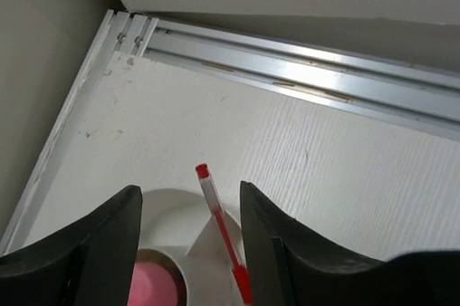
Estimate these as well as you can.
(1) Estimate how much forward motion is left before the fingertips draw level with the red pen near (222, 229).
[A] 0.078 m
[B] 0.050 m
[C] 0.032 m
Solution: C
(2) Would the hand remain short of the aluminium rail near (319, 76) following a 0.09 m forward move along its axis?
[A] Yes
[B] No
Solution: A
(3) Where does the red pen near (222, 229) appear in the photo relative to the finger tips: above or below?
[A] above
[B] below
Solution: B
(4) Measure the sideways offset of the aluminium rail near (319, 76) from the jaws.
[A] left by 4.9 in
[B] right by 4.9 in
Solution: B
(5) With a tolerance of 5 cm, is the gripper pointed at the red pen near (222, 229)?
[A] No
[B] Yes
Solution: A
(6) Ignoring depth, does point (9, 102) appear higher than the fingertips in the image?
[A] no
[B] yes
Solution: B
